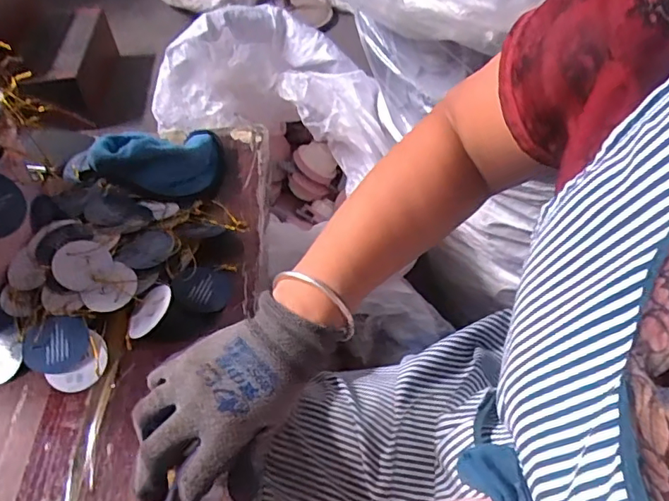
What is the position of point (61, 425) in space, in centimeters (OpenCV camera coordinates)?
(-21.6, 13.8, 40.7)

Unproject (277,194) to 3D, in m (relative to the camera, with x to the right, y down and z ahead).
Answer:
(-0.101, -0.100, 0.922)

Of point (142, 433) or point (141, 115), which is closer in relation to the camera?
point (142, 433)

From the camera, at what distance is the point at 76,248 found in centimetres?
48.0

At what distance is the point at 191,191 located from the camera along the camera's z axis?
575 millimetres

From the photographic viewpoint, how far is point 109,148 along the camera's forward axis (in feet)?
1.824

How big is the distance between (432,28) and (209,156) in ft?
0.904

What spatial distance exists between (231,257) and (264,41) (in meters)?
0.433

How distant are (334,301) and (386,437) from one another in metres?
0.165

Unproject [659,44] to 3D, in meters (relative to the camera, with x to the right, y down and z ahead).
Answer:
(0.140, -0.089, 0.226)

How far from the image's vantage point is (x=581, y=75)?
10.58 inches

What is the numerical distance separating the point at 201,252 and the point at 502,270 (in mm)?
479

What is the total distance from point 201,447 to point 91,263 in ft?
0.762

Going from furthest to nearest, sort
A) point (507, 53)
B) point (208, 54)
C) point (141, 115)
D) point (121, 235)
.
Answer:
point (141, 115), point (208, 54), point (121, 235), point (507, 53)

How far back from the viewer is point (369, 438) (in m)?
0.454

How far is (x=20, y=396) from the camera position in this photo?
0.422m

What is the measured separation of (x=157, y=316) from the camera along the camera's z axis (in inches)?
17.58

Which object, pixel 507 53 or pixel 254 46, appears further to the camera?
pixel 254 46

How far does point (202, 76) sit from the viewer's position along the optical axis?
0.737 meters

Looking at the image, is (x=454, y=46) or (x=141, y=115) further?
(x=141, y=115)

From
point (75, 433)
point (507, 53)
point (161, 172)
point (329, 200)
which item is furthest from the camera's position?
point (329, 200)

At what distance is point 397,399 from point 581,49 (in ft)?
1.068

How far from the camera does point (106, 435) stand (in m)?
0.402
